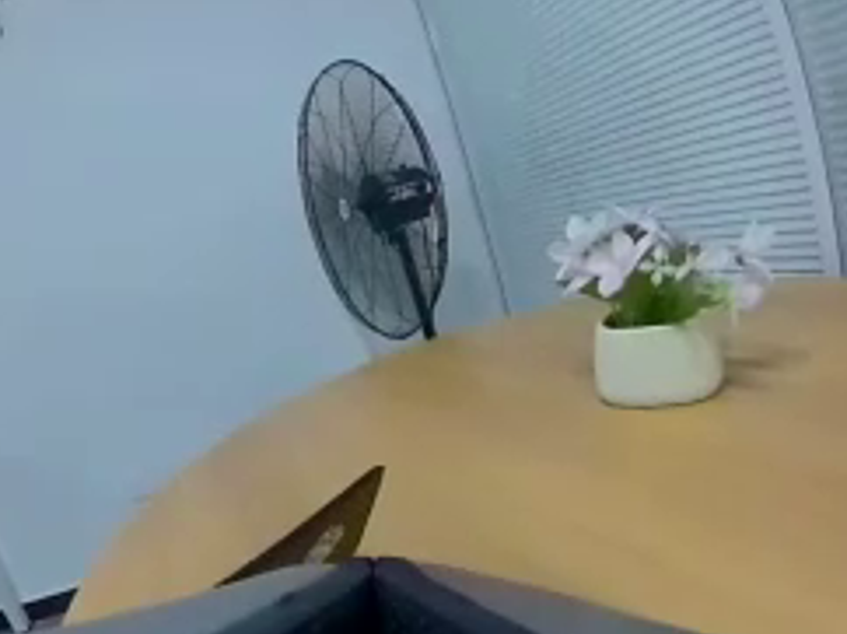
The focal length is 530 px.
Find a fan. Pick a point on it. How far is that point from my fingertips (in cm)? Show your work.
Where the fingertips would meet: at (343, 544), depth ≈ 10.7 cm
Fan: at (369, 162), depth ≈ 147.2 cm
Forward = object depth - fingertip depth = 147.2 - 10.7 = 136.5 cm
Right of the fingertips ≈ -1.2 cm
Down from the fingertips ≈ -42.7 cm
Total distance = sqrt(forward^2 + right^2 + down^2) = sqrt(136.5^2 + (-1.2)^2 + (-42.7)^2) = 143.0 cm
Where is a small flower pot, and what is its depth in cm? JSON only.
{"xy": [649, 369], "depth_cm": 45.7}
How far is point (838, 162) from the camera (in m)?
0.638
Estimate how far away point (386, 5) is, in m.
1.781
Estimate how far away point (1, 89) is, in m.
1.504
